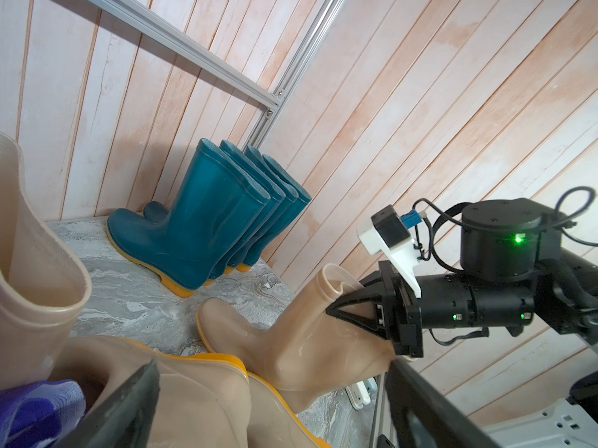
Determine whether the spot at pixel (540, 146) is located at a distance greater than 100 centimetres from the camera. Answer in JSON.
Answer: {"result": false}
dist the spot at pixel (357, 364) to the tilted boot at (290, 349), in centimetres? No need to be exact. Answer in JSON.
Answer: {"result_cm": 9}
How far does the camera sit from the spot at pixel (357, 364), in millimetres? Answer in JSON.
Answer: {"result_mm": 341}
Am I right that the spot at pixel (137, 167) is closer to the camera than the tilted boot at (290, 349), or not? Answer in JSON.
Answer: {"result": false}
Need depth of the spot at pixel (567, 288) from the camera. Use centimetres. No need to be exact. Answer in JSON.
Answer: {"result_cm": 25}
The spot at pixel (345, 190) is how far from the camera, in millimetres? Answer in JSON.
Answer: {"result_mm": 755}
